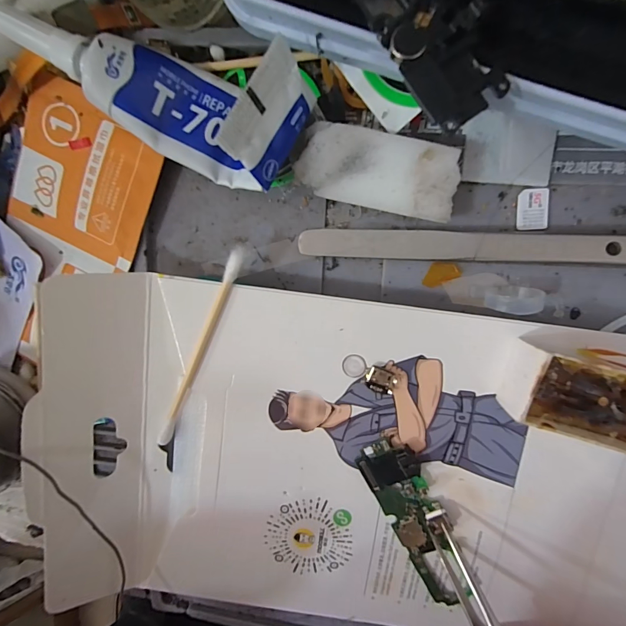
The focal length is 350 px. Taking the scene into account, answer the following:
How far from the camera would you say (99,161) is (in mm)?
114

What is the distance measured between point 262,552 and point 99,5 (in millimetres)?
182

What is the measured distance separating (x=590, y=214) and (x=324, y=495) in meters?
0.126

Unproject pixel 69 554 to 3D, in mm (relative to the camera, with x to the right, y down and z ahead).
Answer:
(-83, 82, 119)

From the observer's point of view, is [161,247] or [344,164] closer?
[344,164]

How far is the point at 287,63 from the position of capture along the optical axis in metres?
0.085

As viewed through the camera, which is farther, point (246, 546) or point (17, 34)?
point (246, 546)

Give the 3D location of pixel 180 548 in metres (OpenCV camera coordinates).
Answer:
(-0.050, 0.088, 0.131)

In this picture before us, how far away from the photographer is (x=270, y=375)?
11.6 centimetres

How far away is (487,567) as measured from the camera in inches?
4.72

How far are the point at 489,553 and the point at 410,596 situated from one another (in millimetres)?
33

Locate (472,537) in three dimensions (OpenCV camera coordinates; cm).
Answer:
(5.4, 7.6, 11.8)

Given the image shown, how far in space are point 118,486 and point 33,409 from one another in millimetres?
40

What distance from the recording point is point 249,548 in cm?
12.5

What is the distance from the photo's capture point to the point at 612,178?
0.106 m

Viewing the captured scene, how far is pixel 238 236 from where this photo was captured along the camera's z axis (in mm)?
119

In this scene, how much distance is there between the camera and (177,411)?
0.118 m

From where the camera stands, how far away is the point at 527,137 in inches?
3.78

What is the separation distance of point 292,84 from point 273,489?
124 mm

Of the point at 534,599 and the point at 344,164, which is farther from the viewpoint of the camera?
the point at 534,599

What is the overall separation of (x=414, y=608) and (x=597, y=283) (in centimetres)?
12.9
